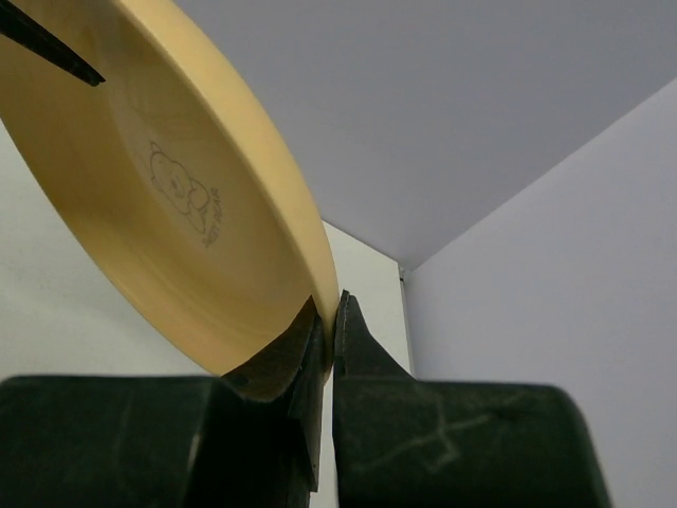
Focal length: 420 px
Euclidean distance the surface at (417,337) to the surface at (611,395) ... 14 inches
Euclidean distance the surface at (65,139) to the surface at (106,179) ... 1 inch
Euclidean distance the surface at (611,398) to the surface at (583,173) ... 13 inches
the surface at (417,337) depth (from camera) ... 31 inches
more remote of the surface at (65,139) and the surface at (583,173) ... The surface at (583,173)
measured depth of the surface at (611,395) ... 19 inches
camera depth of the surface at (611,398) ... 19 inches
